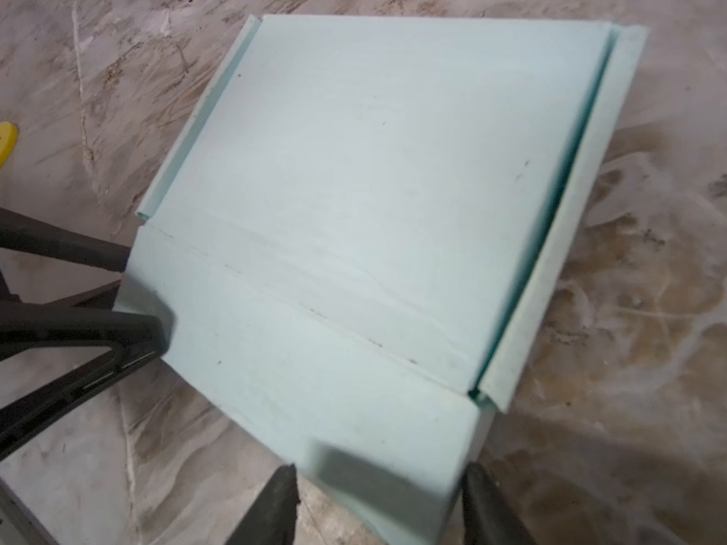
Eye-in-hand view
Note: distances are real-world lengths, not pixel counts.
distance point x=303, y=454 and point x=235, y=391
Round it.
approx 0.03 meters
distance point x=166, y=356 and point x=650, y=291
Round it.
approx 0.17 meters
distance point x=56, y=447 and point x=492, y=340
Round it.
approx 0.22 meters
